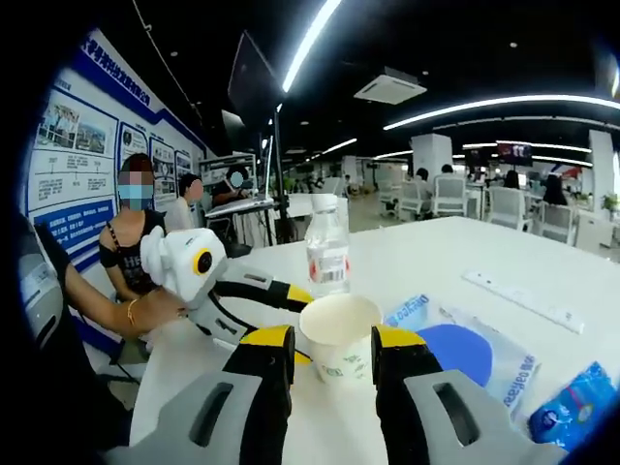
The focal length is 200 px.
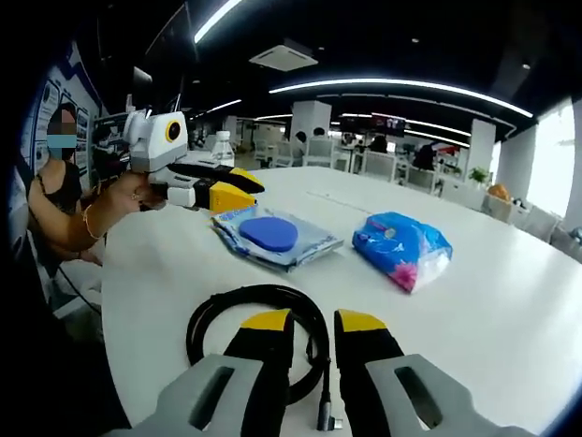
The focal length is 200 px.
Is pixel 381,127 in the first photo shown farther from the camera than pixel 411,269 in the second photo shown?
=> Yep.
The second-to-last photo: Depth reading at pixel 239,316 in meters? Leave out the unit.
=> 0.29
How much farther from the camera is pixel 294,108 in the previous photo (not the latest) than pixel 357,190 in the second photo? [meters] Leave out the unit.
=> 3.09
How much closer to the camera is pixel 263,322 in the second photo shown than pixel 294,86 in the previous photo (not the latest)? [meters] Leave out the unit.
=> 2.80
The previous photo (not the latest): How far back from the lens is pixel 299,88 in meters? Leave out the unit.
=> 2.98
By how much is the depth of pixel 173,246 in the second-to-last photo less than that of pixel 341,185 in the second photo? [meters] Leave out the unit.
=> 0.63
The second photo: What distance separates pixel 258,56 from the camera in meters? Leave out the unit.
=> 2.63
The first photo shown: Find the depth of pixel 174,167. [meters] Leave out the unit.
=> 2.53
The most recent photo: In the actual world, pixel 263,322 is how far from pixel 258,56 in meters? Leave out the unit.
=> 3.92
